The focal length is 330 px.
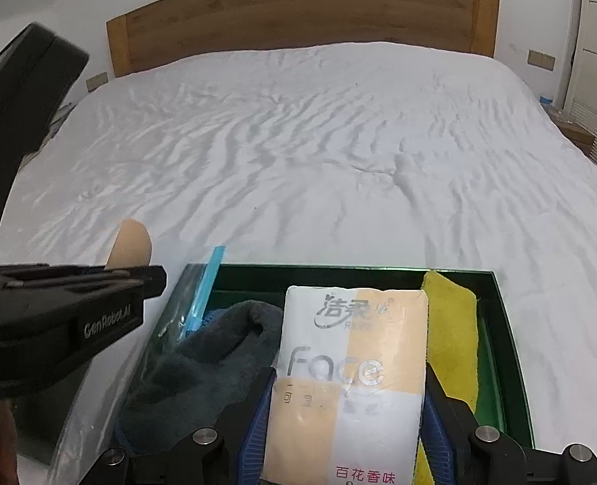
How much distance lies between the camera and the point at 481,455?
58 mm

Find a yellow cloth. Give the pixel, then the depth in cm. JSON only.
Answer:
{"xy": [451, 340], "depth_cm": 19.7}

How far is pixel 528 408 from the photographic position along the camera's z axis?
155 millimetres

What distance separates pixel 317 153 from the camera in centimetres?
49.7

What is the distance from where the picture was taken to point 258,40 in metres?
1.235

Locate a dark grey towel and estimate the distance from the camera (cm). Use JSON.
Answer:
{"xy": [202, 367], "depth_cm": 20.0}

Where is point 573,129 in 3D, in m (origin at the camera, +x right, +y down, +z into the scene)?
(1.096, -0.536, 0.956)

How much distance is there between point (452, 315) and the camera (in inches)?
8.48

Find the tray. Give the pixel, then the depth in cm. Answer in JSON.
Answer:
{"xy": [510, 350], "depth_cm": 19.1}

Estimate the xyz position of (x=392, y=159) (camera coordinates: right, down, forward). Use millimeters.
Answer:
(135, -127, 470)

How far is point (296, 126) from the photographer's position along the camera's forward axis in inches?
24.15

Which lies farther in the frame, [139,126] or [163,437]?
[139,126]

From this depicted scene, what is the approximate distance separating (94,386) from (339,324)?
19.1 centimetres

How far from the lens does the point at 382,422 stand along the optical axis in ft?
0.285

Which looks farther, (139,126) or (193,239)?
(139,126)

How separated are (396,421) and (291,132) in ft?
1.846

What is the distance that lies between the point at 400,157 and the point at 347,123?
179 mm

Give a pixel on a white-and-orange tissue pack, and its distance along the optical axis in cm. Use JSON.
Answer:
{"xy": [349, 393], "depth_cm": 9.5}

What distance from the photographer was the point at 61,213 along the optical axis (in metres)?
0.467

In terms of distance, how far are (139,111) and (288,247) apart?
2.802ft

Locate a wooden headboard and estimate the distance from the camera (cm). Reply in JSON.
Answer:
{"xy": [297, 16], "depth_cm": 115.3}

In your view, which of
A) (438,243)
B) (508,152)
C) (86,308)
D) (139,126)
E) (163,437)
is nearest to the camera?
(86,308)
